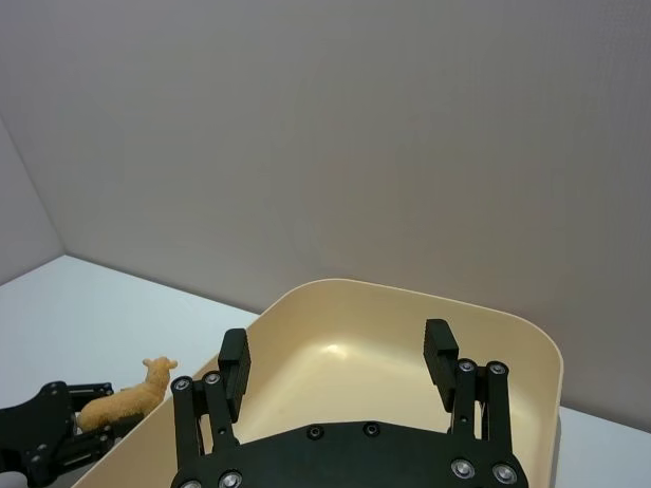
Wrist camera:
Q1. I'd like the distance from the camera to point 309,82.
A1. 13.8 in.

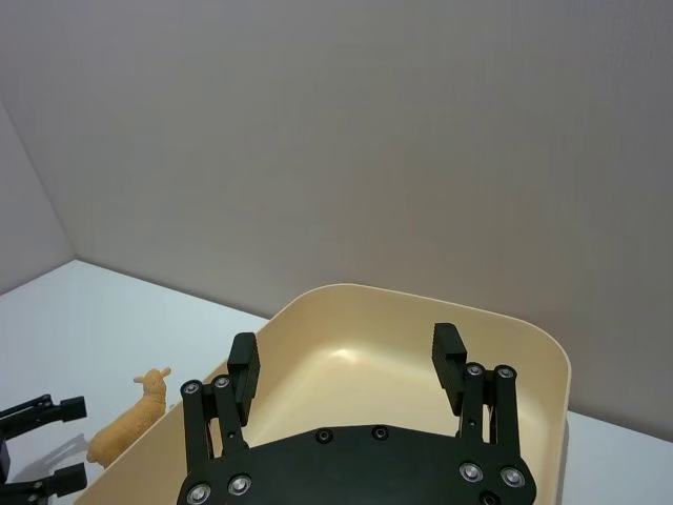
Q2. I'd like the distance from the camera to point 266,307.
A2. 21.2 in.

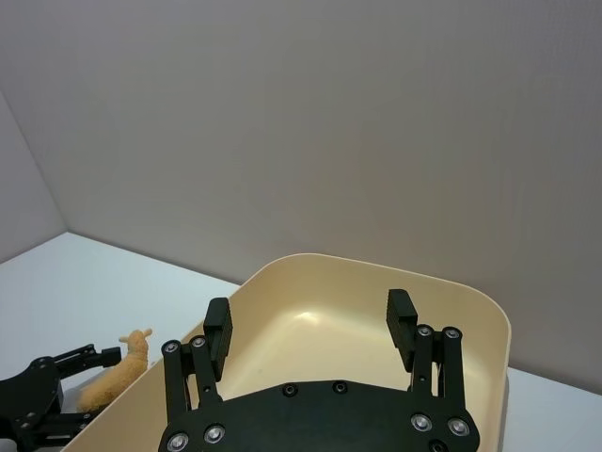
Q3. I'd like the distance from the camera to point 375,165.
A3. 13.5 in.

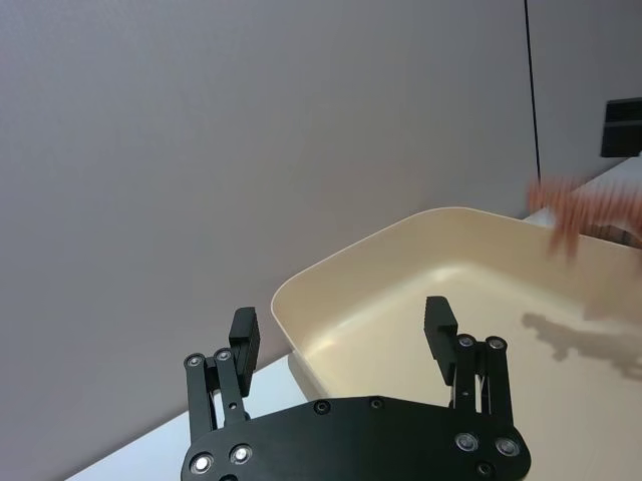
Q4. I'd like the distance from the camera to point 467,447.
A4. 4.3 in.

